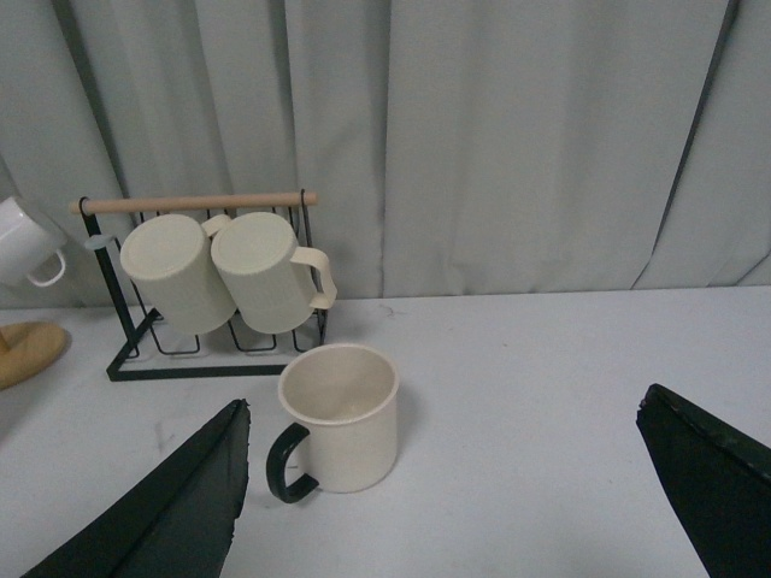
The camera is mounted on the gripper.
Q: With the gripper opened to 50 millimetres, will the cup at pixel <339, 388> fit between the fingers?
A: no
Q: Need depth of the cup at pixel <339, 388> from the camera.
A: about 436 millimetres
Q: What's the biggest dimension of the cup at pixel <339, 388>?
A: about 118 millimetres
